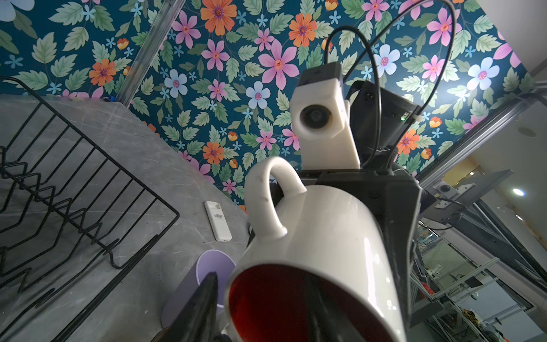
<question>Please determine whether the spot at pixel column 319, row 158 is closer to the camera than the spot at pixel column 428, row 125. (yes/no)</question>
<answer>yes</answer>
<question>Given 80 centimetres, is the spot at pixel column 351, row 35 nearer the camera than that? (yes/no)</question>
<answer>yes</answer>
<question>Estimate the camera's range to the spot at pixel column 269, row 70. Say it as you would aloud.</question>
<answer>sixty-five centimetres</answer>
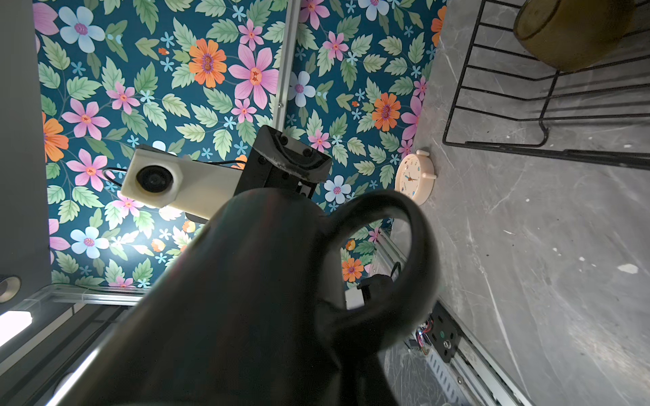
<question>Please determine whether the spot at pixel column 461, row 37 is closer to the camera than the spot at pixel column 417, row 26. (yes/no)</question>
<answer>yes</answer>
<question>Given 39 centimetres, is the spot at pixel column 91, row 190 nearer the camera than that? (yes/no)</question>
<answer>no</answer>
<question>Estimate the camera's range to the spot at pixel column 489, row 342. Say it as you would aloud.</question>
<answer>thirty-five centimetres</answer>
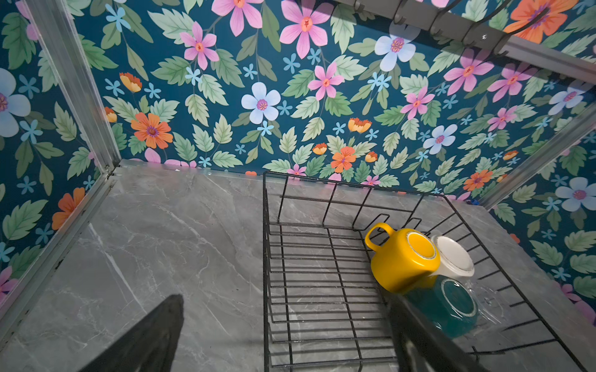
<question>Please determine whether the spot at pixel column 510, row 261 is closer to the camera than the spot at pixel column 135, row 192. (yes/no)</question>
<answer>no</answer>
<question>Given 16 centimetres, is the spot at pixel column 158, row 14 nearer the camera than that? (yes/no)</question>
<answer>no</answer>
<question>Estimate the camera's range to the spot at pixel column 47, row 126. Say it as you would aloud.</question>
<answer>thirty-seven centimetres</answer>
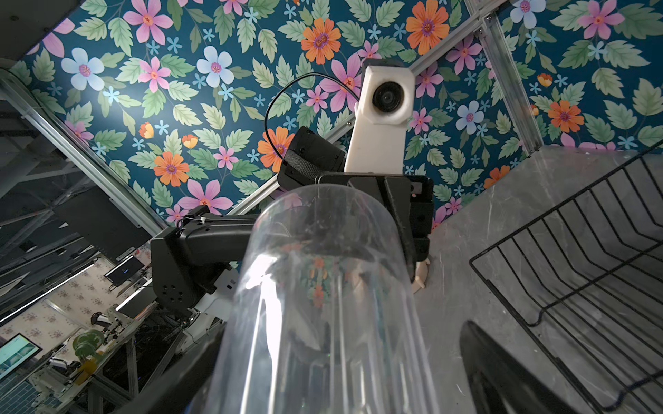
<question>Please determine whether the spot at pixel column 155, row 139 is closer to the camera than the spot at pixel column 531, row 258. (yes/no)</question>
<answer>no</answer>
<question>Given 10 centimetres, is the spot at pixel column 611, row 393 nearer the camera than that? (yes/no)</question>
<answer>no</answer>
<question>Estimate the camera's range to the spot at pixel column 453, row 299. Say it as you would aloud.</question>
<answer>forty-nine centimetres</answer>
